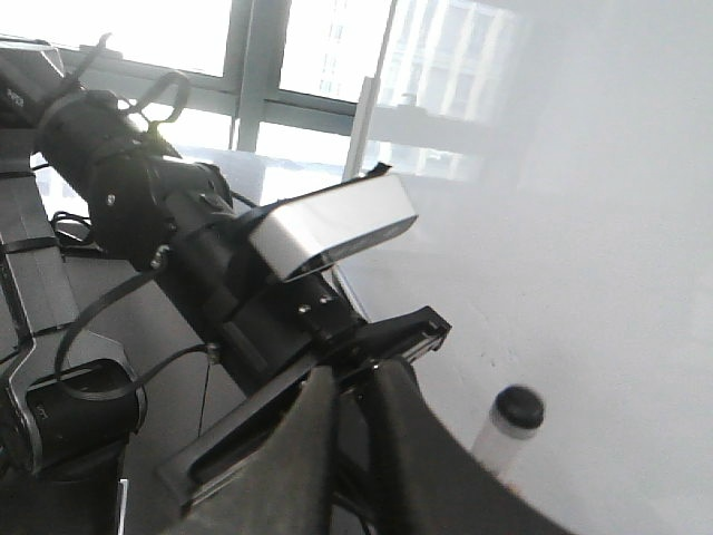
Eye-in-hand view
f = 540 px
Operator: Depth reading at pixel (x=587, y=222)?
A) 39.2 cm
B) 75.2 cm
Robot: A
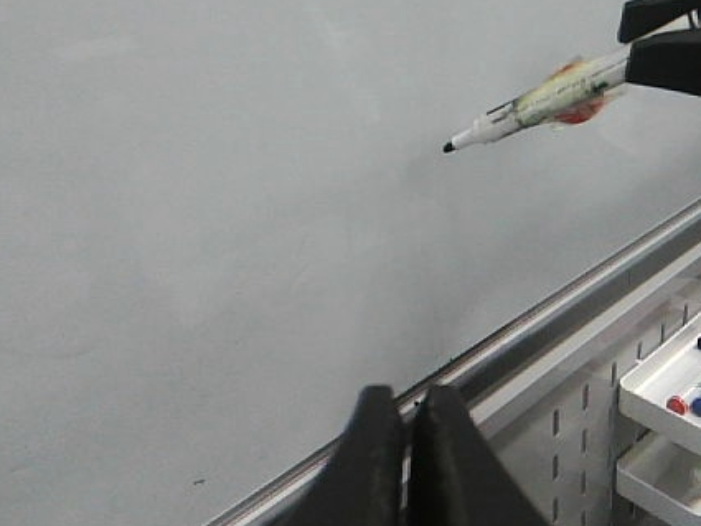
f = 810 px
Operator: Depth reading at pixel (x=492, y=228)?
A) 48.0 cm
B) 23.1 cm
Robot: A
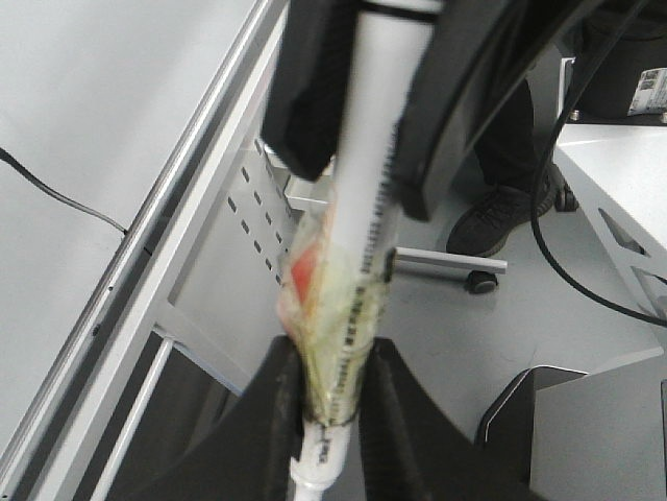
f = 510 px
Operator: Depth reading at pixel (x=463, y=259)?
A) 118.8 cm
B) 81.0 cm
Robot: A
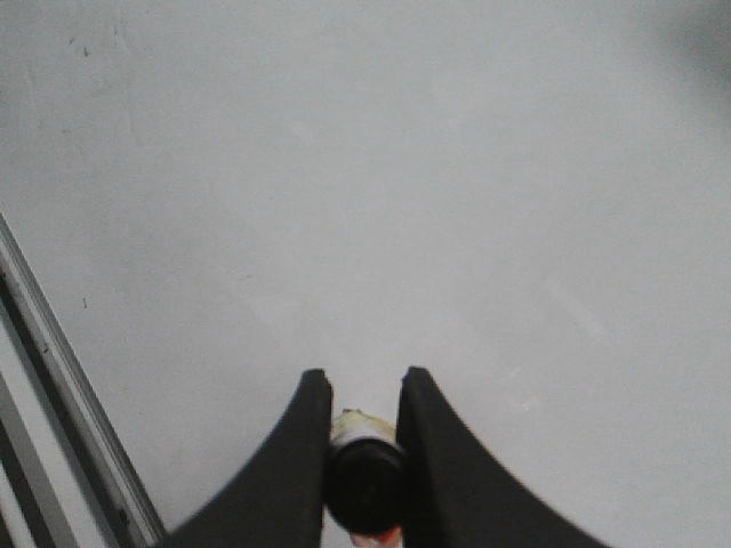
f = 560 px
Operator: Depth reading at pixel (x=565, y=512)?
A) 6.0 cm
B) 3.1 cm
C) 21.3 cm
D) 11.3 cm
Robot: C
